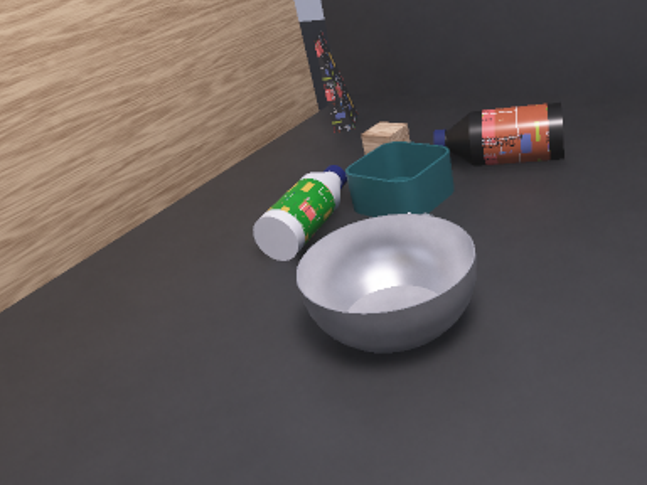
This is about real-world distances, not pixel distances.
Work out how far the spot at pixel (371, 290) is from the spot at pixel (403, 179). 23.1 centimeters.
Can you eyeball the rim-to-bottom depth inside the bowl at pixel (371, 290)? 5.9 centimeters.
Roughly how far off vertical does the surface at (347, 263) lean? 24 degrees.
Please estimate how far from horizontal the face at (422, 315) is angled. 86 degrees.
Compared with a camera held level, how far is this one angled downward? 29 degrees.
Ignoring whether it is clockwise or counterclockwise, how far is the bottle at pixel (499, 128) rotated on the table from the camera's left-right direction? 16 degrees.
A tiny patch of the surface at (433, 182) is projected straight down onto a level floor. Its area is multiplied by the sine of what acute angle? 0 degrees.
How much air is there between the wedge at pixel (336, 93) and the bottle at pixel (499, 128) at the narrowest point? 21.4 centimeters.
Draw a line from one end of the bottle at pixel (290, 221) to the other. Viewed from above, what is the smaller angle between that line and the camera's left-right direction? 63 degrees.
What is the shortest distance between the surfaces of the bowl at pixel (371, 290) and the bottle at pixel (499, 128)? 20.3 centimeters.
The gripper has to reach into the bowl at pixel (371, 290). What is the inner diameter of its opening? 14.3 centimeters.
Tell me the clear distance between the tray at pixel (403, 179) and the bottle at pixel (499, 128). 2.7 centimeters.
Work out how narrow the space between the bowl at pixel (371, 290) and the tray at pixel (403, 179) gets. 9.2 centimeters.
